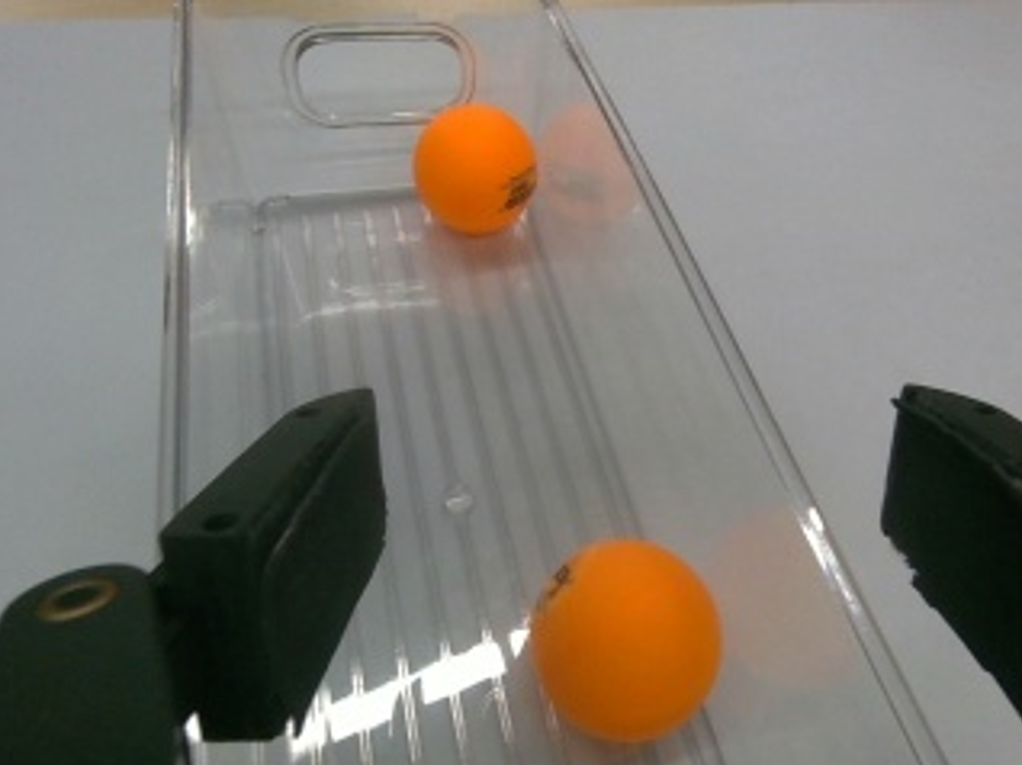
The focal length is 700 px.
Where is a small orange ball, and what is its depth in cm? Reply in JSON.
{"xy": [474, 152], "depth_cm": 21.1}
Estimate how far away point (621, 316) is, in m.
0.23
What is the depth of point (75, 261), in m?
0.21
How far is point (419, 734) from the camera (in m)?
0.15
